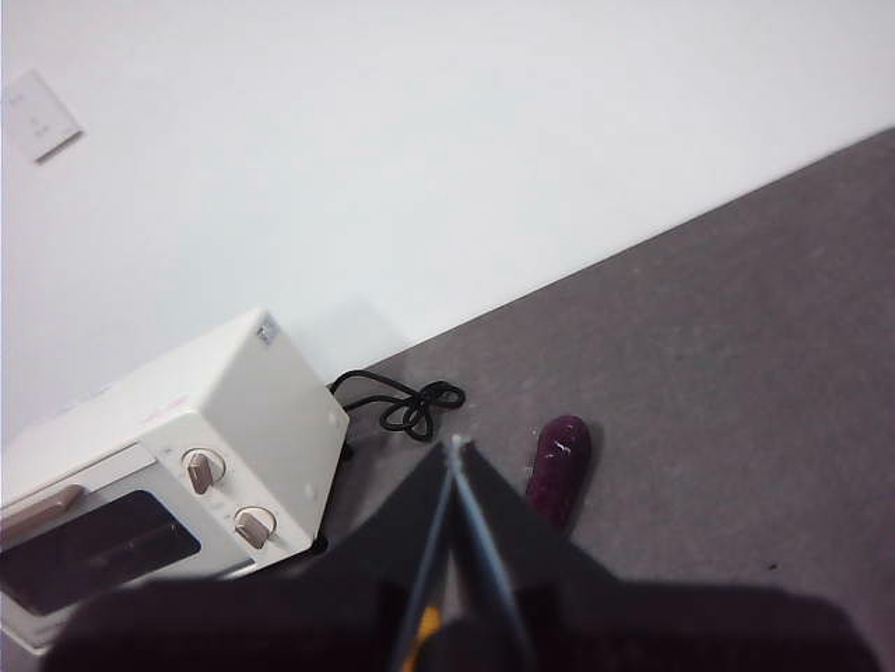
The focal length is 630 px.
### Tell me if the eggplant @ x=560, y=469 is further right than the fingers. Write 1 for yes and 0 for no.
1

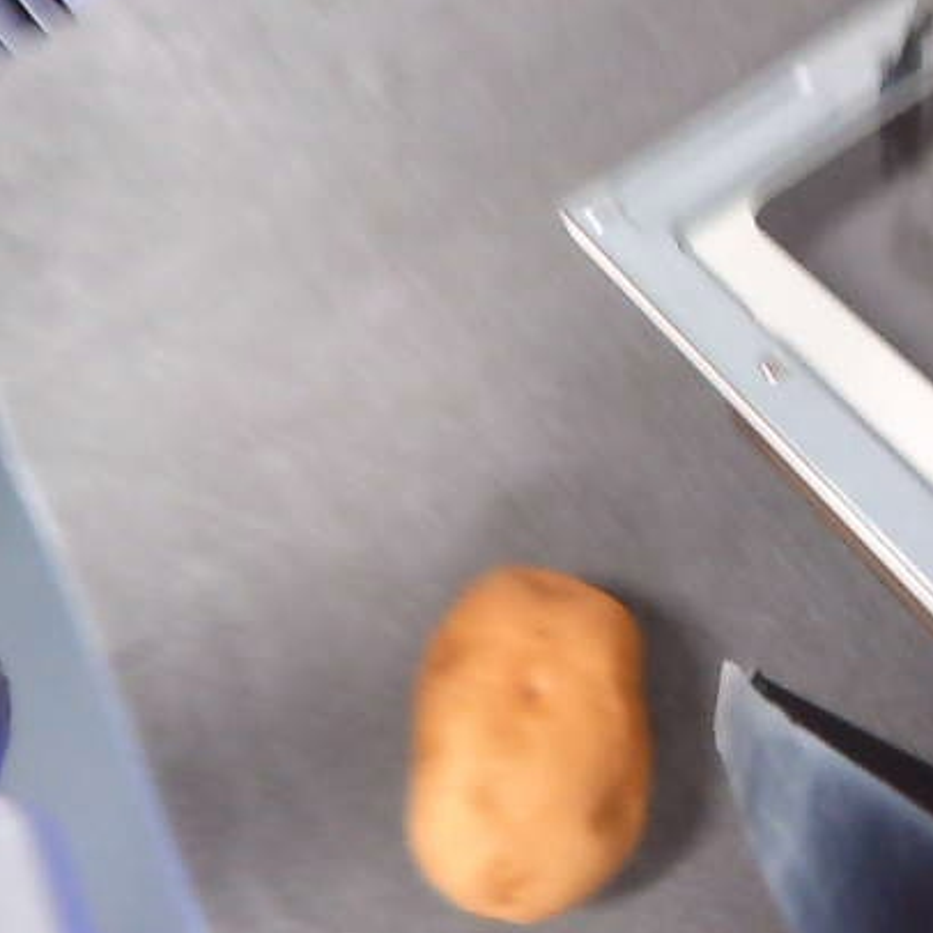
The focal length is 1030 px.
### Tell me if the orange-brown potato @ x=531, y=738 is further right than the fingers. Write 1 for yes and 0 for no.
1

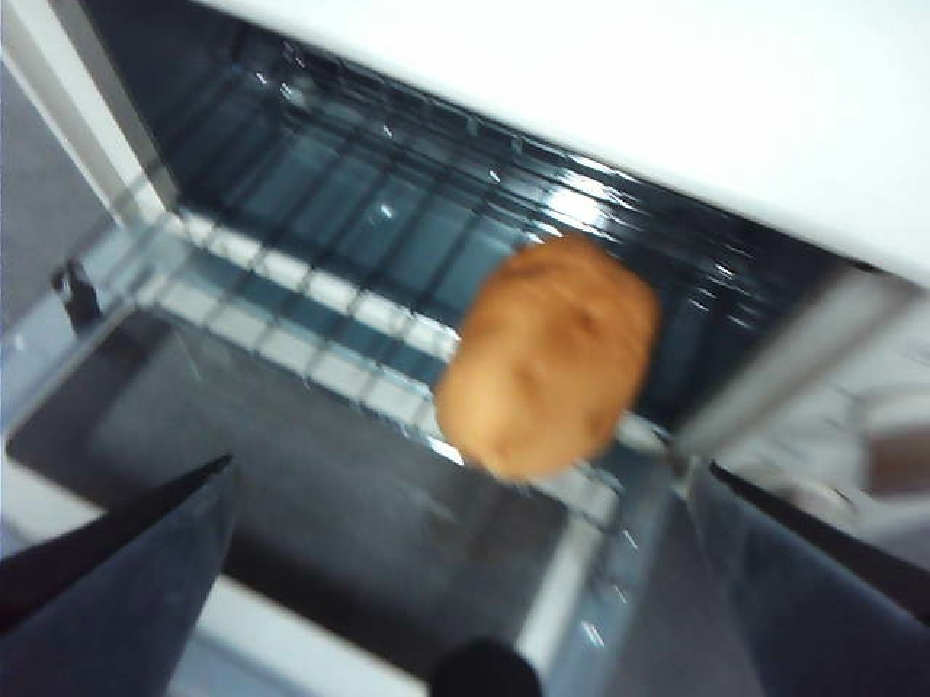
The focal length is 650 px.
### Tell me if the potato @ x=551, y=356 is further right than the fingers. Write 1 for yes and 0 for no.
1

